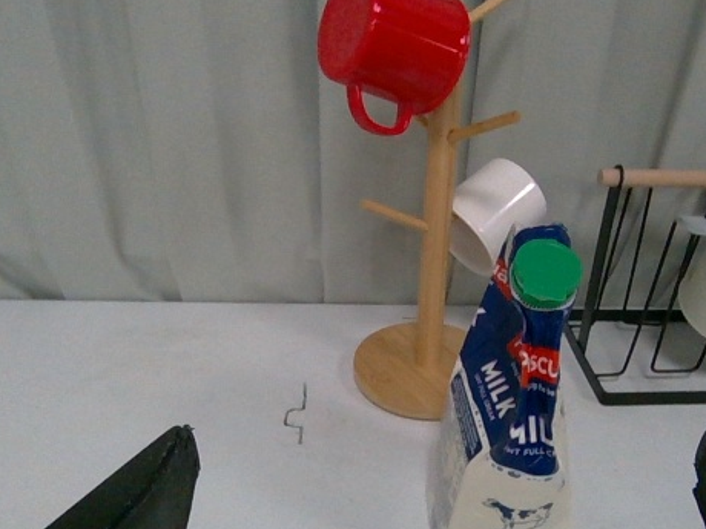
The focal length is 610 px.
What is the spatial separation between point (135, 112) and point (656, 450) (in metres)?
0.487

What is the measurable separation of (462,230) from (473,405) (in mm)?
171

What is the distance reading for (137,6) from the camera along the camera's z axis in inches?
18.06

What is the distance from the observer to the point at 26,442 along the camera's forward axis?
457 mm

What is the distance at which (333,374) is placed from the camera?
524mm

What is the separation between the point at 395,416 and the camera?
477mm

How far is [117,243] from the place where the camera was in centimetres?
58.3

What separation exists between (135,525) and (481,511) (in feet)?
0.913

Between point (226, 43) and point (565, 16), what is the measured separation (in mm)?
254

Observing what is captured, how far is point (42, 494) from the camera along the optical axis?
1.358ft

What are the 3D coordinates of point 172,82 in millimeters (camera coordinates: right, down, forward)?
(-139, -141, 488)

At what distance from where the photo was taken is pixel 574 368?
1.741 ft

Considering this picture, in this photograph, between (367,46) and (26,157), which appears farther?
(26,157)

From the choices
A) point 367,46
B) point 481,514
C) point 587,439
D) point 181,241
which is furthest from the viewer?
point 181,241

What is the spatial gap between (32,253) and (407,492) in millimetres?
422

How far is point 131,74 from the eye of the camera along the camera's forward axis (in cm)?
49.7

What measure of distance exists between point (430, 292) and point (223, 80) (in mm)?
231

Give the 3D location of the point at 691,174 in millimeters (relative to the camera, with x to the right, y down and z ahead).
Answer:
(259, -69, 460)

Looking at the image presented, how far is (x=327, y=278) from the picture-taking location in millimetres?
598

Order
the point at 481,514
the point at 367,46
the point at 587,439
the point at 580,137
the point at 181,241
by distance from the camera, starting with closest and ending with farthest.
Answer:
the point at 481,514
the point at 367,46
the point at 587,439
the point at 580,137
the point at 181,241

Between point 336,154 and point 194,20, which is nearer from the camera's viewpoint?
point 194,20

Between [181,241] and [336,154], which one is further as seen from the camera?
[181,241]

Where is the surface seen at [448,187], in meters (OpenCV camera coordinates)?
(0.068, -0.054, 0.437)
